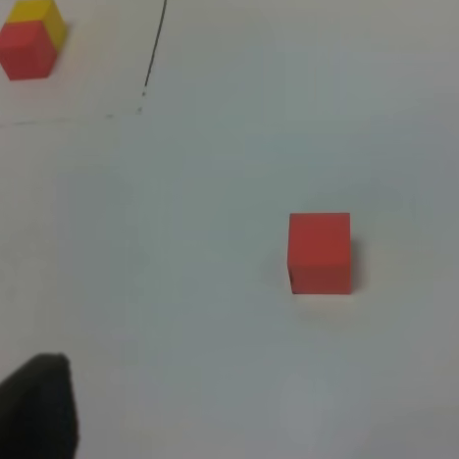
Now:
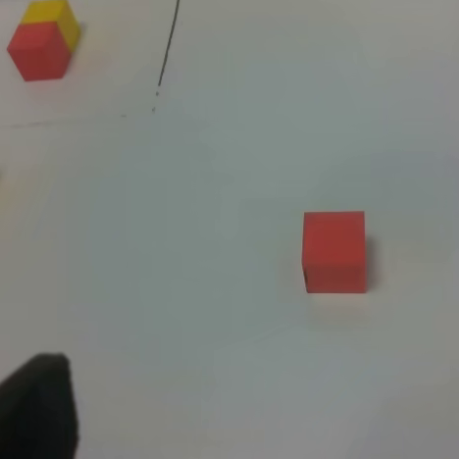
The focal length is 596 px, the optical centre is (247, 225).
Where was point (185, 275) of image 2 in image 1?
[171, 276]
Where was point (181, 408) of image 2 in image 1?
[166, 410]
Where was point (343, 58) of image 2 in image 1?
[330, 60]
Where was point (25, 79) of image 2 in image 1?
[10, 78]
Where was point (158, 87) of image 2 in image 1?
[144, 88]
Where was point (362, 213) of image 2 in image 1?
[347, 215]
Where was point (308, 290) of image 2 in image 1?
[293, 291]
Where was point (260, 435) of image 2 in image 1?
[245, 437]
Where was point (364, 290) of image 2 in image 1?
[350, 291]
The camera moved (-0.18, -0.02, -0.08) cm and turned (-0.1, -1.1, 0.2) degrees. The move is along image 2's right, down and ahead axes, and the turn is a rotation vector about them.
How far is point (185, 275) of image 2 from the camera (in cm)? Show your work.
Match in image 1: (171, 276)
Lens distortion: small
Without the rotation = (171, 276) rotated by (0.1, 1.1, -0.2) degrees = (183, 275)
Disparity in x = 183 - 185 = -2 px, too small to triangulate
Estimated depth ~ 42.8 cm
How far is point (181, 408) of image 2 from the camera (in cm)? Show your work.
Match in image 1: (166, 410)
Lens distortion: small
Without the rotation = (166, 410) rotated by (0.1, 1.1, -0.2) degrees = (178, 409)
Disparity in x = 178 - 181 = -3 px, too small to triangulate
Estimated depth ~ 36.6 cm
